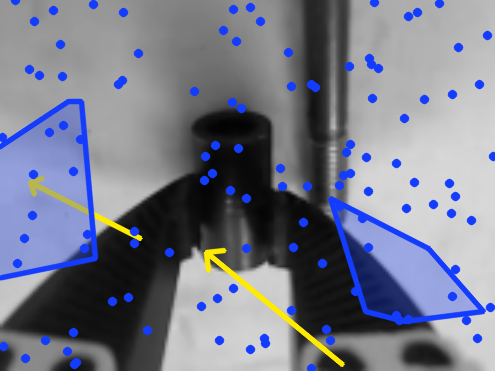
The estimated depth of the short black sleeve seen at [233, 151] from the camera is 0.124 metres.
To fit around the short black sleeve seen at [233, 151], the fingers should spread 0.018 metres.
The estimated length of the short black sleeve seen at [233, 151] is 0.043 metres.
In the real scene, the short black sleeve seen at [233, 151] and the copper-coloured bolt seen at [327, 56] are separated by 0.035 metres, point to point.
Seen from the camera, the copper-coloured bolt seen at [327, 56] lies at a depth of 0.133 metres.
